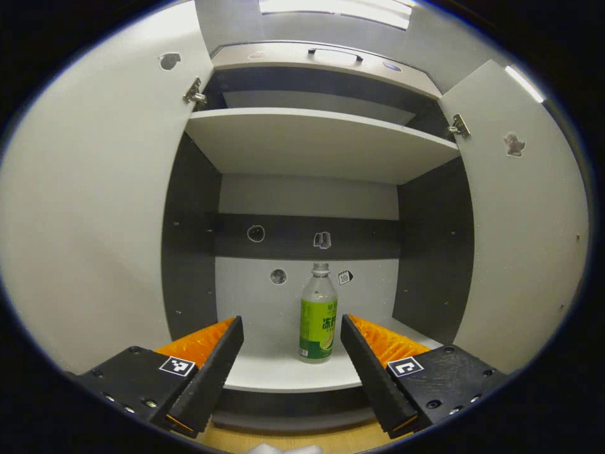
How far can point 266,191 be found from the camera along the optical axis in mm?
489

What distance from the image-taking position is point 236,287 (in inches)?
17.73

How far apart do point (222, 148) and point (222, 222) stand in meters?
0.21

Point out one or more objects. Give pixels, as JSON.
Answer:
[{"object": "clear bottle", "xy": [317, 316]}]

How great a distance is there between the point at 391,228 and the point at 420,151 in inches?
10.70

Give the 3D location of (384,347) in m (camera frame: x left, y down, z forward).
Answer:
(-0.050, 0.081, 0.093)

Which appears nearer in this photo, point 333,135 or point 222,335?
point 222,335

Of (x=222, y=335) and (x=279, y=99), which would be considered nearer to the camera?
(x=222, y=335)

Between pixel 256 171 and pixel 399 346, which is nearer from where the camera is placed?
pixel 399 346

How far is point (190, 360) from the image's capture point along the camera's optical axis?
0.07 metres

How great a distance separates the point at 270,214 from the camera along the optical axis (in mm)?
482

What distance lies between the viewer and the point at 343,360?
1.000 ft

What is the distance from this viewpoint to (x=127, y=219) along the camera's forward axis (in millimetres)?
135

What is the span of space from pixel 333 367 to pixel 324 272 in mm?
212

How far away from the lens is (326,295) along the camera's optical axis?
30.5 centimetres

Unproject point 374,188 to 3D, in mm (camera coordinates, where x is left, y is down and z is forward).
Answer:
(-203, -123, 531)

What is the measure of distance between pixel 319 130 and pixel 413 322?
533mm

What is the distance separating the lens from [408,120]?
1.345 ft
